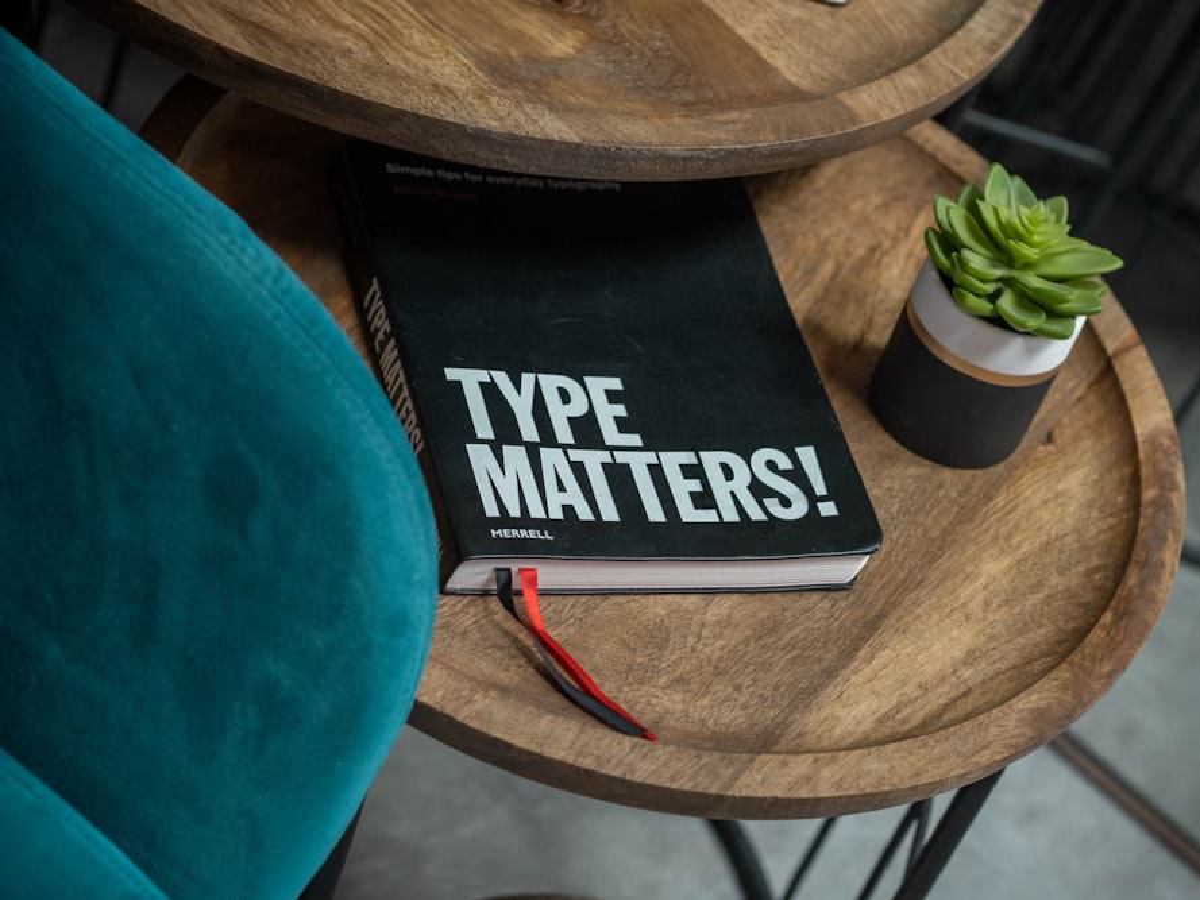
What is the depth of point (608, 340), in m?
1.143
